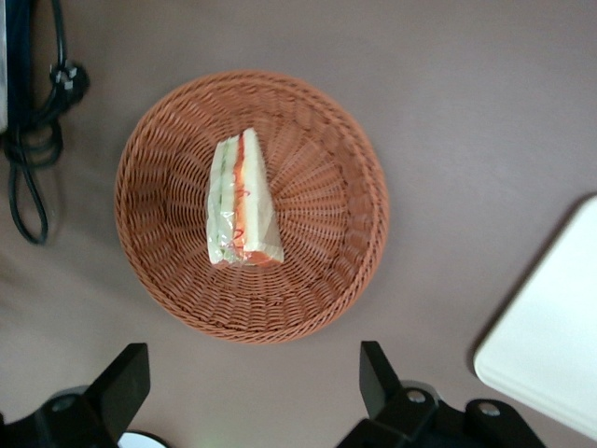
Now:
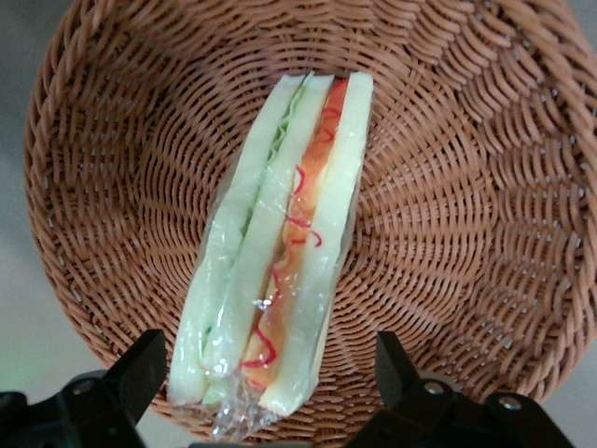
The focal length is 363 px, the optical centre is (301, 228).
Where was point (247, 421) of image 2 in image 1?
[242, 259]
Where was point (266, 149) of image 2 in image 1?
[219, 172]
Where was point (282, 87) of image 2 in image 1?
[218, 148]
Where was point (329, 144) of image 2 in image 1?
[242, 159]
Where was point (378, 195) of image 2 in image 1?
[282, 178]
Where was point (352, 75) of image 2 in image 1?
[244, 131]
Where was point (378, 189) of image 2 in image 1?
[281, 175]
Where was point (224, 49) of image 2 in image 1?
[189, 143]
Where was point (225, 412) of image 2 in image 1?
[233, 259]
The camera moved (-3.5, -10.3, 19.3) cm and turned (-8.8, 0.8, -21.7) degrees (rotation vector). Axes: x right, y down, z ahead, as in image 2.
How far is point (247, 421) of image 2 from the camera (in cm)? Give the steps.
Same point in image 1: (242, 259)
Lens distortion: small
Without the rotation = (242, 259) rotated by (8.8, -0.8, 21.7) degrees = (240, 179)
Disparity in y = 179 - 421 = -242 px
Pixels from centre = 179 - 228 = -49 px
Depth = (focal length * move down - pixels from centre * move ahead) / disparity = (363 * (-10.3) - (-49) * 19.3) / (-242) = (-3738.9 - (-945.7)) / (-242) = -2793.2 / (-242) = 11.5 cm
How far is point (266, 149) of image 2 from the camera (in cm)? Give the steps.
Same point in image 1: (219, 172)
Lens distortion: small
Without the rotation = (219, 172) rotated by (8.8, -0.8, 21.7) degrees = (249, 85)
Disparity in y = 85 - 149 = -64 px
Pixels from centre = 85 - 228 = -143 px
Depth = (focal length * move down - pixels from centre * move ahead) / disparity = (363 * (-10.3) - (-143) * 19.3) / (-64) = (-3738.9 - (-2759.9)) / (-64) = -979 / (-64) = 15.3 cm
